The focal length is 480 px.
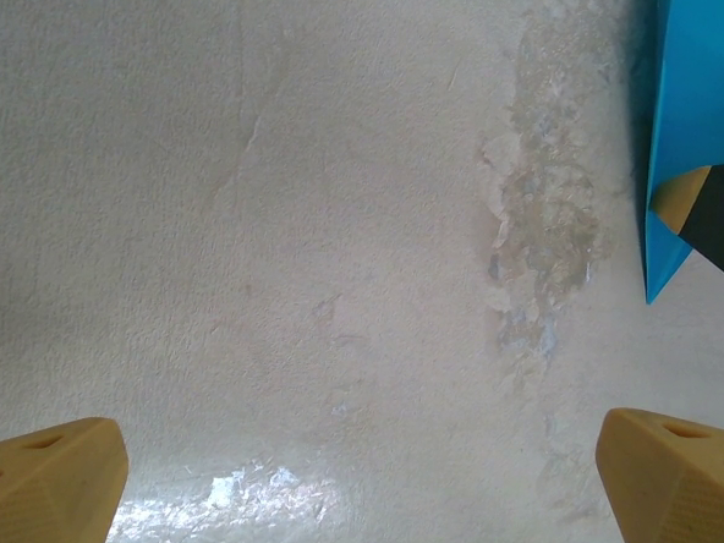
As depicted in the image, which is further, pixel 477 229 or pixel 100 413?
pixel 477 229

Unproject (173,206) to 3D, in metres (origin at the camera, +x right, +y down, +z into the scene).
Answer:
(-0.052, -0.018, 0.128)

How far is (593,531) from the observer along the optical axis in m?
0.270

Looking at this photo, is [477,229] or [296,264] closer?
[296,264]

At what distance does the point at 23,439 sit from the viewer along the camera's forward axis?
0.081 m

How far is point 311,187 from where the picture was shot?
0.152 m

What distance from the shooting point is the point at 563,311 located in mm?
235

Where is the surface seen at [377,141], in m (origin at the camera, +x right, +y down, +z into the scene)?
(0.005, -0.045, 0.164)

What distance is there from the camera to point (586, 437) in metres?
0.257

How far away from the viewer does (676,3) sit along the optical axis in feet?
0.803

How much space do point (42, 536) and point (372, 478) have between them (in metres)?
0.123

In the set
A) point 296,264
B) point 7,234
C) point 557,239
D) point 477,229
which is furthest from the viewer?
point 557,239

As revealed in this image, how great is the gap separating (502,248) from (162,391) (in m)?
0.144

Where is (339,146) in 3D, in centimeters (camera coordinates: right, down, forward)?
(-0.7, -4.1, 15.6)

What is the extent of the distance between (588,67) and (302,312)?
0.187 metres

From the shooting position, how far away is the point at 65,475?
0.077 meters

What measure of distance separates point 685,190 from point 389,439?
192 mm

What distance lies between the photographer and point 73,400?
0.119m

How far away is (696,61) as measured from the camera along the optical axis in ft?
0.836

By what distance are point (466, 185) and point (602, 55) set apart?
116mm

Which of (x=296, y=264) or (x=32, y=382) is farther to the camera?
(x=296, y=264)

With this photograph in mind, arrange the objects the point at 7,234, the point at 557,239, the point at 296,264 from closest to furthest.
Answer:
the point at 7,234
the point at 296,264
the point at 557,239
